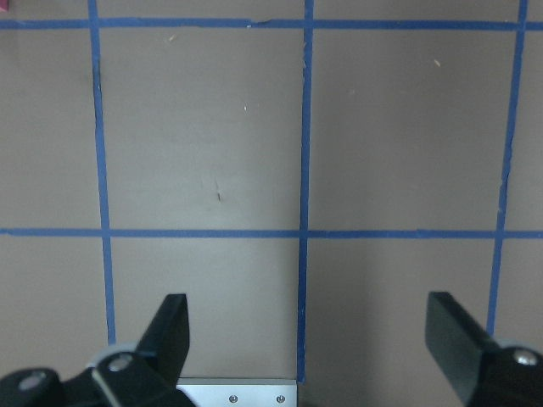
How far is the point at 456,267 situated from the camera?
0.489 meters

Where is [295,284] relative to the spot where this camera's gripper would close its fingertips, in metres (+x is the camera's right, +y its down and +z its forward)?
(0.010, 0.063, 0.332)

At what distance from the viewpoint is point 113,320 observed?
1.636 ft

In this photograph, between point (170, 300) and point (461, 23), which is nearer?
point (170, 300)

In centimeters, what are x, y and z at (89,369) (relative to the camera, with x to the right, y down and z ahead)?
(-4.7, 4.2, 9.8)

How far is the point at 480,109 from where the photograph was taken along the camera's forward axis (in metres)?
0.458

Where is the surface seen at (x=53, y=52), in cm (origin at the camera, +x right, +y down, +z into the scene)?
(-25.4, -16.9, 44.6)

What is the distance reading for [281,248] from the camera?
0.484 m

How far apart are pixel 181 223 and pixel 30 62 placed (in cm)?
24.9

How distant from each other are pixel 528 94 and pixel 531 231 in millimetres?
164

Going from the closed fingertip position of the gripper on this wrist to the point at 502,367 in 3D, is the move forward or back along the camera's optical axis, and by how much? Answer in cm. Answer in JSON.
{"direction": "back", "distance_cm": 6.4}

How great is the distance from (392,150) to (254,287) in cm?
23.4

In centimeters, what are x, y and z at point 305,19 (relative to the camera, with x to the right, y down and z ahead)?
(3.0, -20.4, 44.1)

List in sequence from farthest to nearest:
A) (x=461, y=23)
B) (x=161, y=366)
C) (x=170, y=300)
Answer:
(x=461, y=23)
(x=170, y=300)
(x=161, y=366)

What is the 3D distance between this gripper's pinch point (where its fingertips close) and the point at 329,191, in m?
0.322

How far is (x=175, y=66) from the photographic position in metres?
0.449

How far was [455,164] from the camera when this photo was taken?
46.8 cm

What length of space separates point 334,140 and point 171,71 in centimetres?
20.2

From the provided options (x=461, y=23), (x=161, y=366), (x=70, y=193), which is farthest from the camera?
(x=70, y=193)

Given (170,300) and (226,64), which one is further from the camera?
(226,64)

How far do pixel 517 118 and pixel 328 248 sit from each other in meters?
0.267

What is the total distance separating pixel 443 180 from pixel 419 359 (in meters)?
0.231

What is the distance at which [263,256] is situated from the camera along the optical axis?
486 mm

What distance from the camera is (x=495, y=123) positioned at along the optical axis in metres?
0.461

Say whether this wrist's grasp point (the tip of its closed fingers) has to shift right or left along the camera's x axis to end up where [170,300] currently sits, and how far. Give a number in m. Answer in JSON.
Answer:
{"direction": "left", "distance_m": 0.049}

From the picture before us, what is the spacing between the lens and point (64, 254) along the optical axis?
48.4 cm
